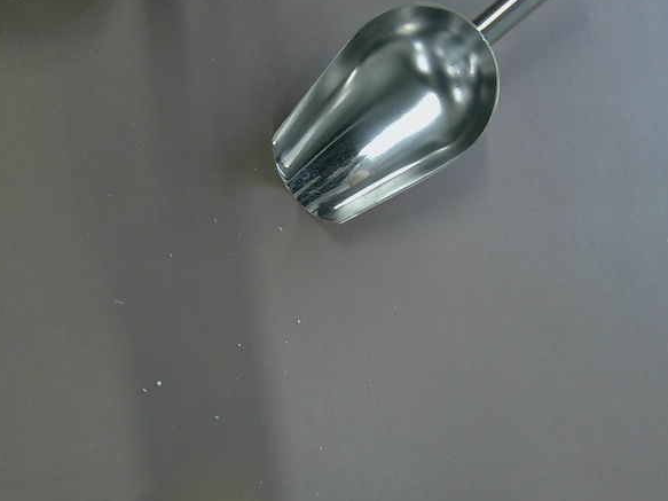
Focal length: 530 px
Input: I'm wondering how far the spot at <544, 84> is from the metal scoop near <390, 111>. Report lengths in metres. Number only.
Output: 0.110
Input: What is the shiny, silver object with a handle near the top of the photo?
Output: A metal scoop
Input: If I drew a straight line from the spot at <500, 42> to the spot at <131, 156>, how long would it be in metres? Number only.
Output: 0.256
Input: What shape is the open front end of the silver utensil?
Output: Rounded, like a shallow curve
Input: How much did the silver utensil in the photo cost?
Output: Can't tell from the photo
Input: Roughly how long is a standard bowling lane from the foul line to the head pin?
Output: It is about 18 metres (60 feet) long.
